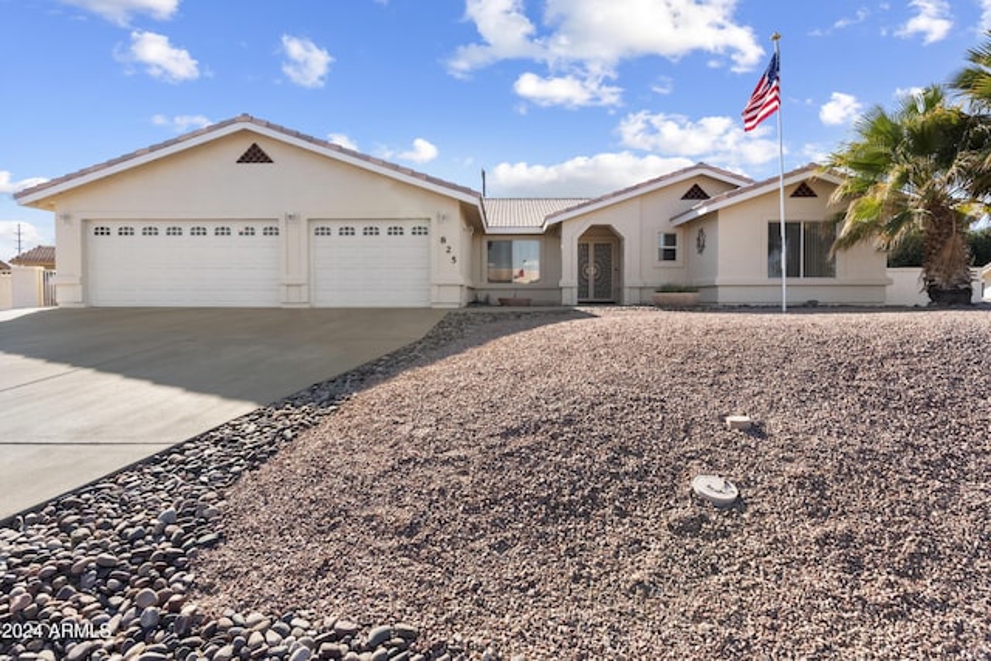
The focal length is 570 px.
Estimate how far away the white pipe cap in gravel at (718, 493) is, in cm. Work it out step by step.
Edge pixels: (693, 478), (738, 501)
Physical size ≈ 35.2 cm
Size in the image = √((738 − 693)² + (501 − 478)²) = 51 px
Distance = focal length × physical size / size in the image = 570 × 35.2 / 51 = 393.4 cm
